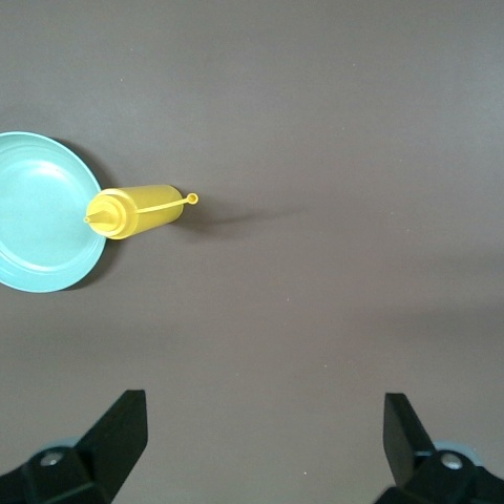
[request] In the wrist camera image, what side-to-side and up-down translation aligns the tool tip with the yellow squeeze bottle?
(A) left 14.5 centimeters / up 7.3 centimeters (B) right 14.5 centimeters / up 7.3 centimeters (C) left 14.5 centimeters / down 7.3 centimeters (D) right 14.5 centimeters / down 7.3 centimeters
[reply] A
[request] What's the depth to the yellow squeeze bottle?
(A) 67.0 centimeters (B) 120.5 centimeters (C) 37.2 centimeters (D) 20.7 centimeters
[reply] C
